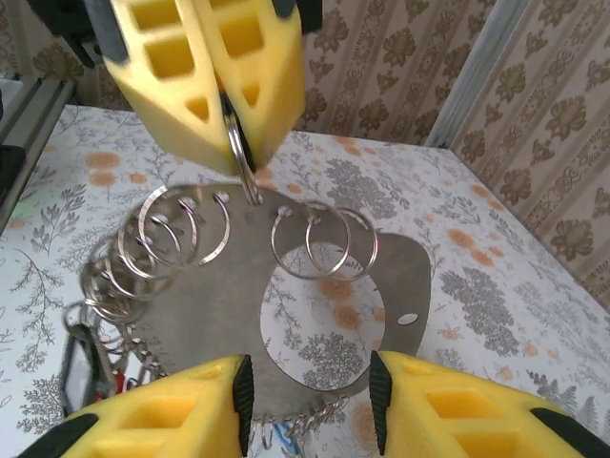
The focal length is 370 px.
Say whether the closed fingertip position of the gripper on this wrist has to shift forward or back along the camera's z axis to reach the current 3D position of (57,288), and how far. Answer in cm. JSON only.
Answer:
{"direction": "forward", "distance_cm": 22.6}

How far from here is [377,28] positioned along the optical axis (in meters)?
0.662

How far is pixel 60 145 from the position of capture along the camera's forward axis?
46.7cm

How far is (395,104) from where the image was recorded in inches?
30.60

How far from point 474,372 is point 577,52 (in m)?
0.543

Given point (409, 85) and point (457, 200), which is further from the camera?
point (409, 85)

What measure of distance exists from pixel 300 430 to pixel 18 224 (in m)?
0.328

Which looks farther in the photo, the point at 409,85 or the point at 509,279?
the point at 409,85

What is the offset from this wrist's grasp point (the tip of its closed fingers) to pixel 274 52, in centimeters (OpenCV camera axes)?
(-1.0, -8.0, 0.1)

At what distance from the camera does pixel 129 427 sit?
0.062m

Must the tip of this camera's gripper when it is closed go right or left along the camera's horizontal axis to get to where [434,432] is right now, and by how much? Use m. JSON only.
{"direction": "right", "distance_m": 0.019}

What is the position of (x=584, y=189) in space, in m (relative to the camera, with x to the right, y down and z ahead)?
(0.427, -0.061, 0.567)

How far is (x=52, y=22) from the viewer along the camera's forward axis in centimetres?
12.5

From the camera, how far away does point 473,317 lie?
423 millimetres

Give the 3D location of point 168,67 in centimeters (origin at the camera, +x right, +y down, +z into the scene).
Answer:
(-3.6, -4.2, 9.6)

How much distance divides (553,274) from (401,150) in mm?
336

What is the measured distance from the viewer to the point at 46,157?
443 millimetres

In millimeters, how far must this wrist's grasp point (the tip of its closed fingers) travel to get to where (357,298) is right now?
314

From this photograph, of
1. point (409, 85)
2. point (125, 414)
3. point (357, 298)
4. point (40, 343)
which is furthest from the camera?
point (409, 85)

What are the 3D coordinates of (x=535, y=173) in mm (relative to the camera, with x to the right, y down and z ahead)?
(399, -97, 647)

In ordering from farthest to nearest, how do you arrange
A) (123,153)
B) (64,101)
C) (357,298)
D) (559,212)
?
(559,212) → (64,101) → (123,153) → (357,298)

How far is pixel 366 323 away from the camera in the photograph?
1.238ft

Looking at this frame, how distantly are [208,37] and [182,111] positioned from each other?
2.0 centimetres

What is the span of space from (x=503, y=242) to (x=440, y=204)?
10.9 centimetres

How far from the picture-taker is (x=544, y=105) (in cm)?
63.3

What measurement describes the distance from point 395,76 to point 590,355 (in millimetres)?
564
